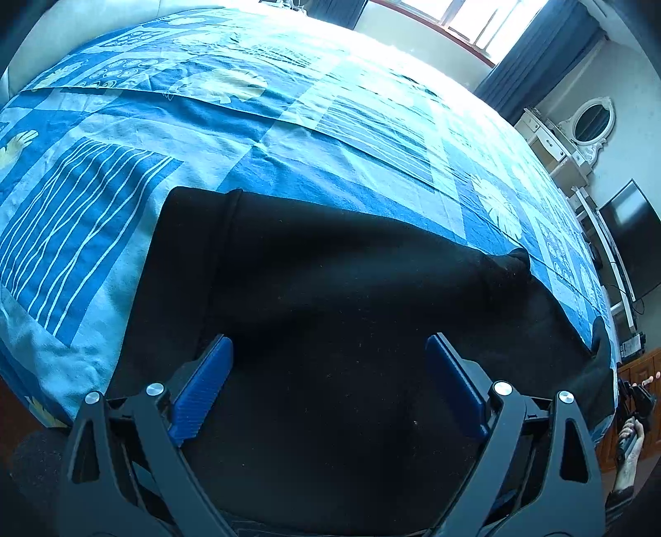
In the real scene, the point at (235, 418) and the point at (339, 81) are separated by 457mm, point to point.
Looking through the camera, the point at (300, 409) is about 101mm away.
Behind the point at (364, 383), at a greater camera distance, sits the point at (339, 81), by 229mm.
